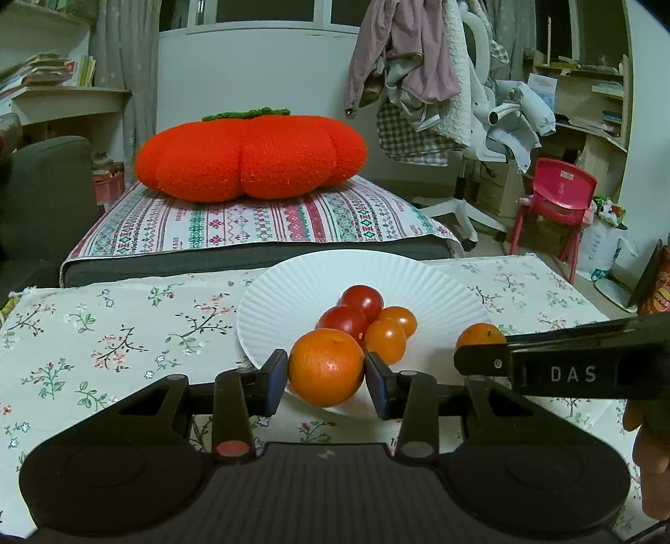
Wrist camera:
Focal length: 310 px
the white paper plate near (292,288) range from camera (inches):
11.5
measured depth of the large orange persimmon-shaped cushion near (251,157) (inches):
13.4
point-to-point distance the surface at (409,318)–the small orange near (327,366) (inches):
5.5
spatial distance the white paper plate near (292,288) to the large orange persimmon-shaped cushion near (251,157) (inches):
6.8
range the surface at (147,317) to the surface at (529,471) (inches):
12.3
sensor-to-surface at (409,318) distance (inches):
10.2
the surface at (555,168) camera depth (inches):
37.1
